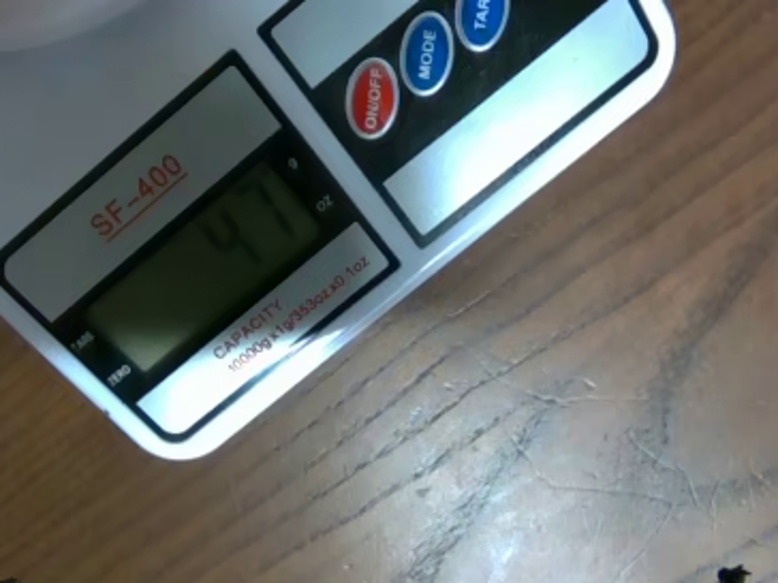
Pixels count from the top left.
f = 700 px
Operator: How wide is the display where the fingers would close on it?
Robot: 2.1 centimetres, roughly.
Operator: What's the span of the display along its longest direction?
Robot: Somewhere around 5.1 centimetres.
